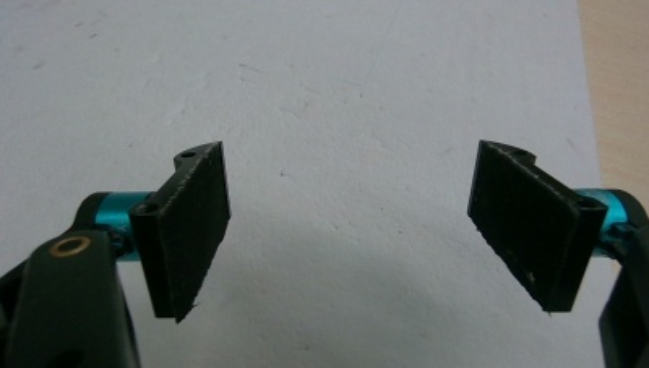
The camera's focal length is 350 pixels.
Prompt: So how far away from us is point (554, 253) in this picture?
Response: About 7.9 centimetres

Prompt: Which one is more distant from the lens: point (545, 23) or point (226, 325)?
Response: Point (545, 23)

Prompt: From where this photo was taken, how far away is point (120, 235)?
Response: About 7.7 centimetres

